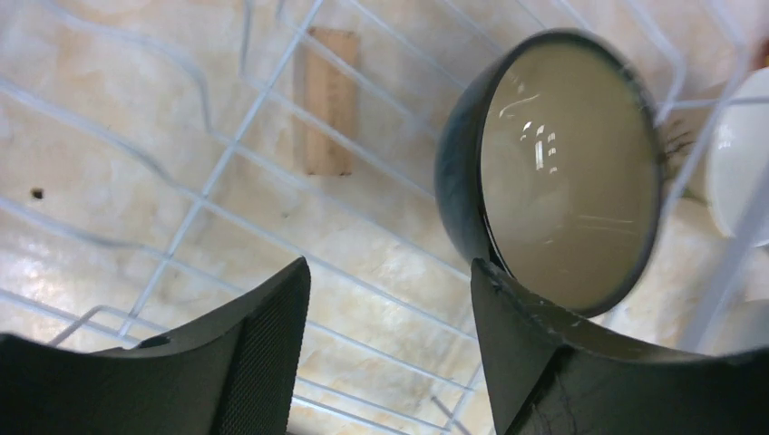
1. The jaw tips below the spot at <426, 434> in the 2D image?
No.
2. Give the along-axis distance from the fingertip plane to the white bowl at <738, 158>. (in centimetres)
Something like 15 cm.
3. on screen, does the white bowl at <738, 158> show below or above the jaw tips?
In the image, the white bowl at <738, 158> is above the jaw tips.
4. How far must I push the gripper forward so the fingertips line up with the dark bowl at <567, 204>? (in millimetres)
46 mm forward.
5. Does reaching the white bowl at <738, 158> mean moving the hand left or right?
I'm going with right.
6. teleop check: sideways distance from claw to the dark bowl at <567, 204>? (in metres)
Something like 0.09 m right.
